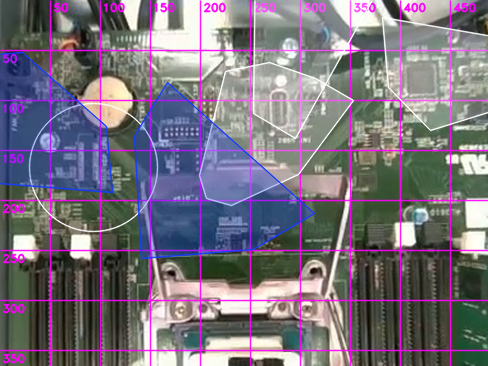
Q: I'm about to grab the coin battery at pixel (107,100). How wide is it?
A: about 2.3 cm
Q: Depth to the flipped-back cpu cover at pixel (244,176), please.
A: about 19.4 cm
